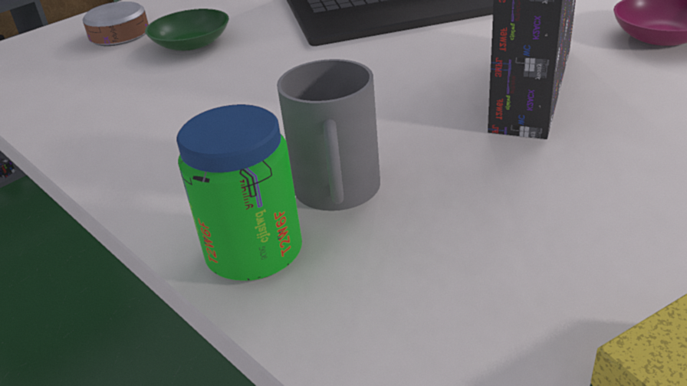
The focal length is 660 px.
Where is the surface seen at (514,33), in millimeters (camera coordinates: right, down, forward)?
(149, -139, 576)

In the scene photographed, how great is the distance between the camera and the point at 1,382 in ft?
4.64

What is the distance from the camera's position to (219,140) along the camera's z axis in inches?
17.65

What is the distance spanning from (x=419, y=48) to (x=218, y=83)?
9.80 inches

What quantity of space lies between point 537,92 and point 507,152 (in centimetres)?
6.1

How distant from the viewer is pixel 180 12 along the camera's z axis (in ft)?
3.02

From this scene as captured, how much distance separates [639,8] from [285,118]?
1.713 ft

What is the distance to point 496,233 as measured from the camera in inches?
20.51

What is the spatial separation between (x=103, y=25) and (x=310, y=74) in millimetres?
453

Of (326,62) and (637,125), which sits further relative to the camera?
(637,125)

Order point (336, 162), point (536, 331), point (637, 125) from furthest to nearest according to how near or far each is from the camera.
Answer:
point (637, 125), point (336, 162), point (536, 331)

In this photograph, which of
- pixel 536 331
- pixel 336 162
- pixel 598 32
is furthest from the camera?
pixel 598 32

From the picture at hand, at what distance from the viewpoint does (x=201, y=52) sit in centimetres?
86.7

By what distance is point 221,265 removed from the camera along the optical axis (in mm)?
490

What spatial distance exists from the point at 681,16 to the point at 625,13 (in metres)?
0.07

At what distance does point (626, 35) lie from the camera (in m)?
0.80

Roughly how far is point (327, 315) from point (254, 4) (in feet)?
2.17

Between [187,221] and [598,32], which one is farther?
[598,32]

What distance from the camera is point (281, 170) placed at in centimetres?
46.3

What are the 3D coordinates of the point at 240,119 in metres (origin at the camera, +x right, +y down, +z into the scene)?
(-0.073, -0.052, 0.470)

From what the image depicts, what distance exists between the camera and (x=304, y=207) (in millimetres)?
572

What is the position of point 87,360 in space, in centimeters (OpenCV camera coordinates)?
(-55.6, 36.4, 144.4)
